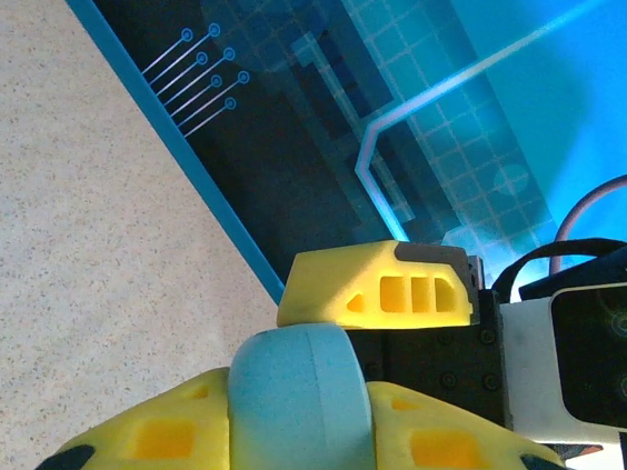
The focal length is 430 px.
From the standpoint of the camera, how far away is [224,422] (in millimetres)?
68

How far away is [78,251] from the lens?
416 mm

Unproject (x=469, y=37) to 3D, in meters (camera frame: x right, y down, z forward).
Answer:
(0.189, -0.240, 0.532)

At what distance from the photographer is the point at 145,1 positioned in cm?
60.3

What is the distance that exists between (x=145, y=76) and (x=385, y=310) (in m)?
0.645

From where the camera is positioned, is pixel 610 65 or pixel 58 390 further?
pixel 610 65

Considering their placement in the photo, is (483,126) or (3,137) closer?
(3,137)

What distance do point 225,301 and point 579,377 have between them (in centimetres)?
48.1

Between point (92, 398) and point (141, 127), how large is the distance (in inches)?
14.26

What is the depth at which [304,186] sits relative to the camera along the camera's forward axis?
655 millimetres

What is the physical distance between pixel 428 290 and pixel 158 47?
62.8 cm

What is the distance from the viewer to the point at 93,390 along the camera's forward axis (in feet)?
1.211

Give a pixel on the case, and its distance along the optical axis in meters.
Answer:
(300, 418), 0.068 meters

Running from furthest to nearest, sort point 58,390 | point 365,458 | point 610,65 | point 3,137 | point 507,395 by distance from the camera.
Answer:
point 610,65, point 3,137, point 58,390, point 507,395, point 365,458

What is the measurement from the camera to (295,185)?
658 mm

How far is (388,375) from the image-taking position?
17.3 centimetres

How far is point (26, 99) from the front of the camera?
439 millimetres

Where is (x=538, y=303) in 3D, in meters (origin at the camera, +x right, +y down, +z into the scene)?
(0.081, 0.025, 0.158)
